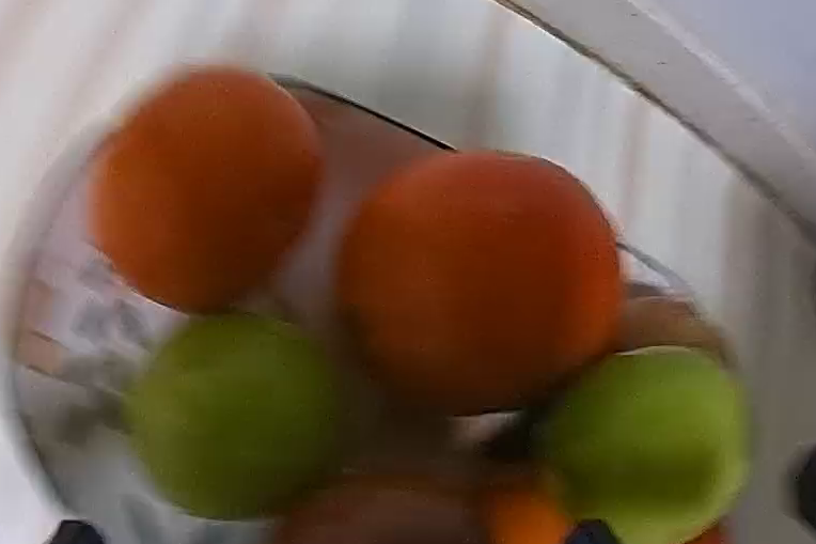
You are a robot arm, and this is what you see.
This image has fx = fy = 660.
Which half of the picture (left or right) would you mask so that the part of the fruit plate at (85, 330) disappears?
left
To move the green fruit at (233, 413) away from the middle of the image, do I slide it right or left?
left
Which side of the image has the fruit plate at (85, 330) in it, right or left?
left
